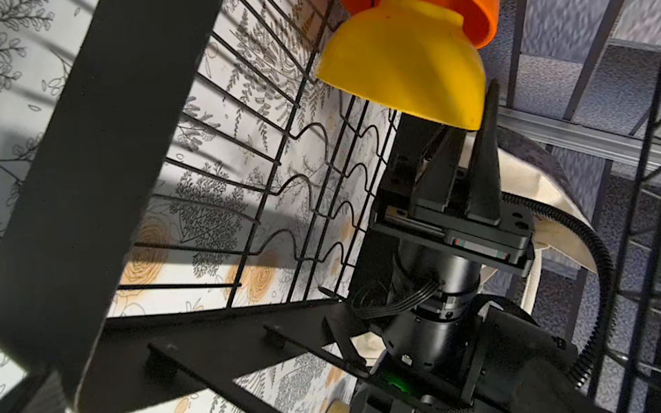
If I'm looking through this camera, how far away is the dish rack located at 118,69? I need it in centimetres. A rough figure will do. I'd estimate 13 cm.
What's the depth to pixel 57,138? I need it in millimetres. The camera is 133 mm from pixel 57,138.
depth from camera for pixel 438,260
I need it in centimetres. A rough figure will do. Looks like 32 cm.
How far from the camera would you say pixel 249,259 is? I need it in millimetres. Depth: 336 mm.
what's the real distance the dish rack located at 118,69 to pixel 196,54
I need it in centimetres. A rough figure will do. I'd say 3 cm.
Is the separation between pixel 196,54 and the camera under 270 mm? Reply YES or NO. YES
